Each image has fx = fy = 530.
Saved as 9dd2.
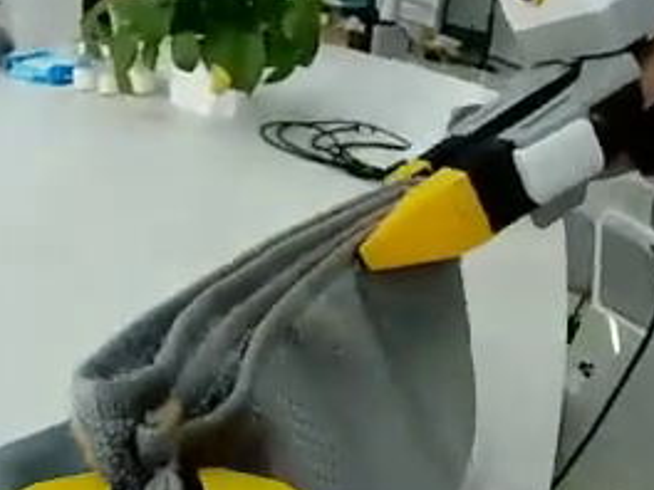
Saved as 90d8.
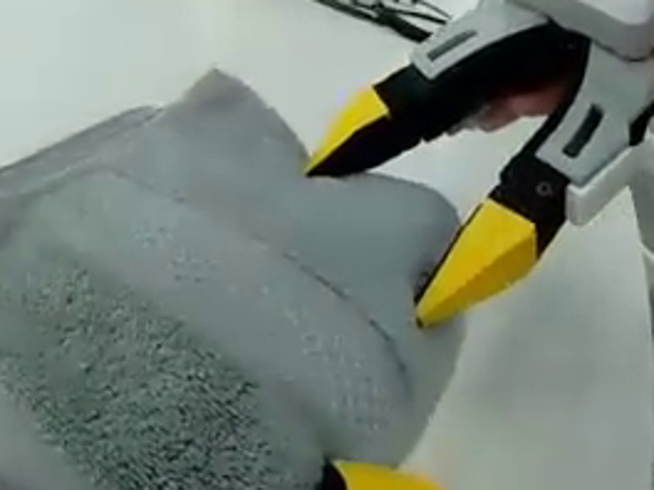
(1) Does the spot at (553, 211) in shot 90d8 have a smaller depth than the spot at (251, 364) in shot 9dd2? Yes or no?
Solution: no
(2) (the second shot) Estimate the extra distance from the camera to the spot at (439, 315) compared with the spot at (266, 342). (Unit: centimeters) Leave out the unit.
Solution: 3.2
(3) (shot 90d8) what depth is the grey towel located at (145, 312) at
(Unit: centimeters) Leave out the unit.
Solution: 14.5
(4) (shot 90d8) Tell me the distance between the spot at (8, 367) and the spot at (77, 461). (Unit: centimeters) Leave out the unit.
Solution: 3.5
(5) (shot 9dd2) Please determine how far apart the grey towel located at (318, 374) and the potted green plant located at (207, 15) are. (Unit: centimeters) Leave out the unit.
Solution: 66.4
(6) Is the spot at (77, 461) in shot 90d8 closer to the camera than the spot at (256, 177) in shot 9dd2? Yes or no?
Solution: yes
